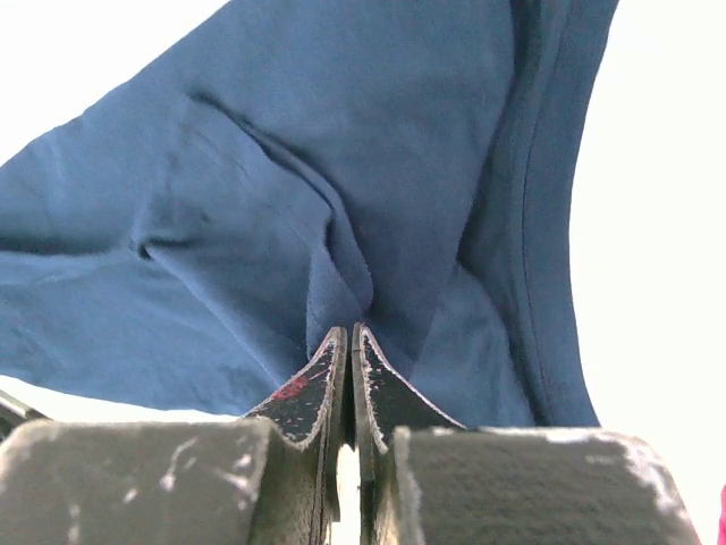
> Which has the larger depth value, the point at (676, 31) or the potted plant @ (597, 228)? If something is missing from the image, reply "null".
null
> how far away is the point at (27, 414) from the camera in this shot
From the viewpoint of this photo, the point at (27, 414) is 496 mm away.
